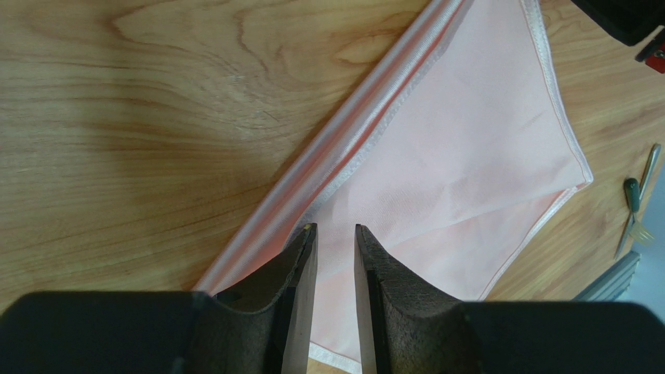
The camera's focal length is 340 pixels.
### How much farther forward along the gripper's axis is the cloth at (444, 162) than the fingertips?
7.1 centimeters

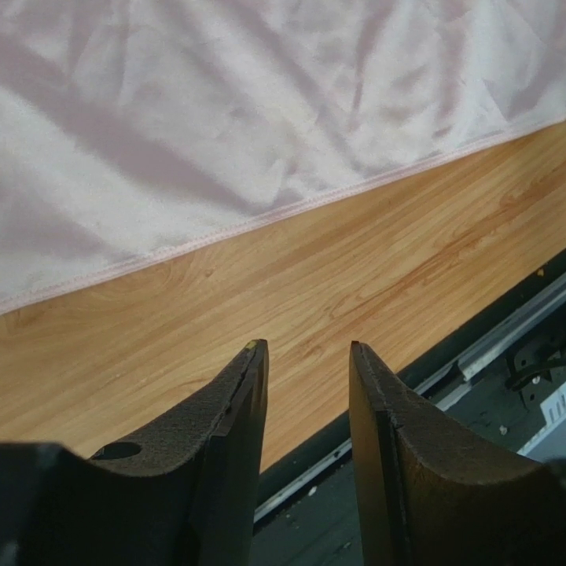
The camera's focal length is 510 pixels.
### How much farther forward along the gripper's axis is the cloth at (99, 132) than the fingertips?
15.3 centimeters

